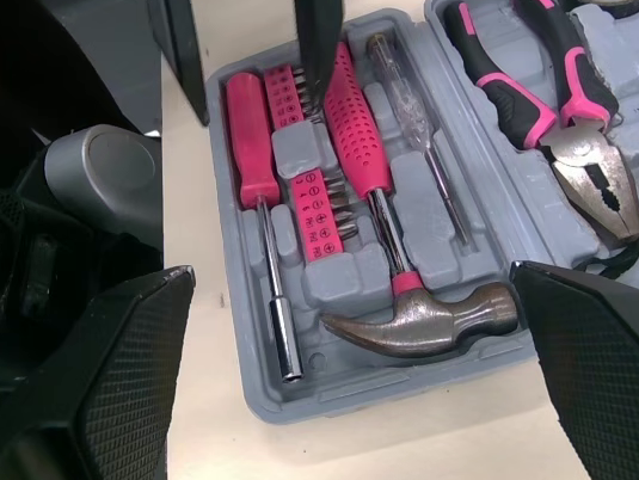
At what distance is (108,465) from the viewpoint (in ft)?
0.198

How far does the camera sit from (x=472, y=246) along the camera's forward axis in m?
0.196

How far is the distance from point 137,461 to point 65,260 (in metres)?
0.272

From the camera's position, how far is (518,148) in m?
0.212

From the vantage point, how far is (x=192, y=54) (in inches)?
6.40

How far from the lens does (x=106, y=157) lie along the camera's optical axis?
1.193 feet

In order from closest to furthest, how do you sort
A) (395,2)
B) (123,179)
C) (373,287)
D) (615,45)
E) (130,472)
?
(130,472)
(373,287)
(615,45)
(395,2)
(123,179)

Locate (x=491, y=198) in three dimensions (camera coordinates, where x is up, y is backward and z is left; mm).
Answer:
(17, -198, -72)

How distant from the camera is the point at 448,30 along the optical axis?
0.819ft

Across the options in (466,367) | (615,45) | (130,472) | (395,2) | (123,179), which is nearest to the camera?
(130,472)

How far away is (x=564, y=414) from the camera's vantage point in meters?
0.084

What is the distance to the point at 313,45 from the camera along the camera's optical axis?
7.26 inches

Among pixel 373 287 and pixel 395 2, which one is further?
pixel 395 2

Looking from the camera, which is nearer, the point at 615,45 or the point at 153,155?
the point at 615,45

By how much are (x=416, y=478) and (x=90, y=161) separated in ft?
1.027

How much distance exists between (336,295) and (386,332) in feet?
0.084

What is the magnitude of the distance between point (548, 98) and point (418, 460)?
0.170 m

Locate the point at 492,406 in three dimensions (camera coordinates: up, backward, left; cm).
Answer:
(-6.1, -17.5, -6.4)

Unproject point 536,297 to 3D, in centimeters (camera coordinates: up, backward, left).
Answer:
(-1.1, -9.4, -4.3)

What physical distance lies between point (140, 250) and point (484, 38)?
0.966 feet

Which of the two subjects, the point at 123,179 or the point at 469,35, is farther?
the point at 123,179

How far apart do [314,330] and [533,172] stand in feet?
0.374

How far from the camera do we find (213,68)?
0.977 feet
